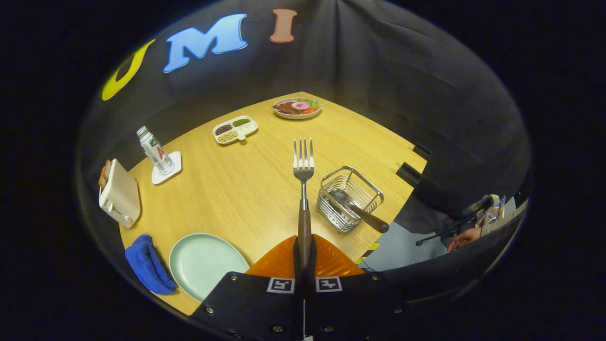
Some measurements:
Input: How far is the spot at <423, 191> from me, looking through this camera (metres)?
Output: Around 0.90 metres.
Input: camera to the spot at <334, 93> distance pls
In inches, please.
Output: Around 35 inches.
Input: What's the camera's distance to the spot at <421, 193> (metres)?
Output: Around 0.93 metres.
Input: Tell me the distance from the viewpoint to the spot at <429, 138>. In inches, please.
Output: Around 25 inches.
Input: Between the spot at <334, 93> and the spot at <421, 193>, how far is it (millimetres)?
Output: Around 1037 millimetres.
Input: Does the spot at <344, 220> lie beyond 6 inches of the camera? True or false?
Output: True.
